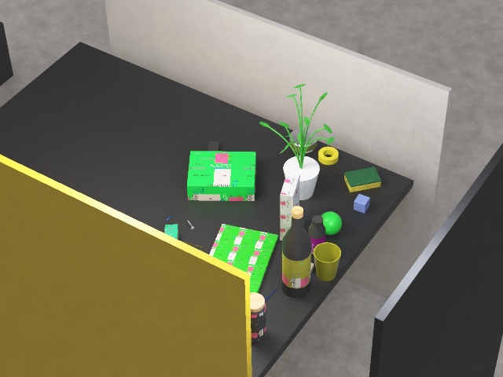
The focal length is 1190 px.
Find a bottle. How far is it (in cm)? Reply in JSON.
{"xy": [317, 232], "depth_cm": 323.4}
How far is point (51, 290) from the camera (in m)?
3.218
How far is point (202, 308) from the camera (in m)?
2.837
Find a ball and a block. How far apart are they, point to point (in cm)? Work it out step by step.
Ball: pixel (332, 222), depth ≈ 331.9 cm
Block: pixel (361, 203), depth ≈ 340.3 cm
Gap across the image ≈ 10.5 cm
Depth gap = 340.3 − 331.9 = 8.4 cm
Distance = √(gap across the image² + depth gap²) = √(10.5² + 8.4²) = 13.4 cm
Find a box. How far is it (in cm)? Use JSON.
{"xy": [288, 201], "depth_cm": 323.5}
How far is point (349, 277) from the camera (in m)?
4.257
